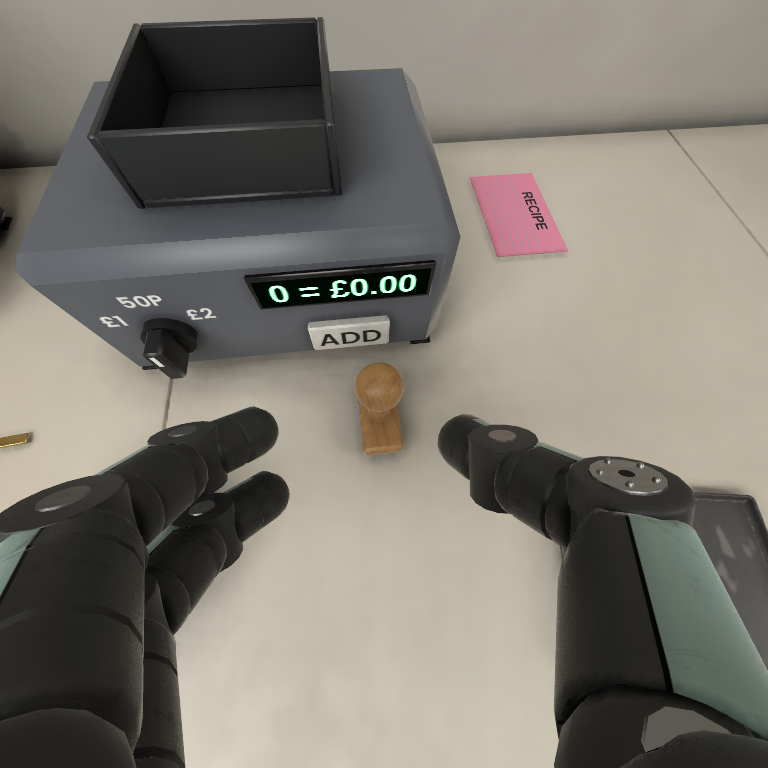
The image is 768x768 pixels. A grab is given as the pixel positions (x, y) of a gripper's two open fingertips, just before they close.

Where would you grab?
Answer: [[341, 398], [416, 398]]

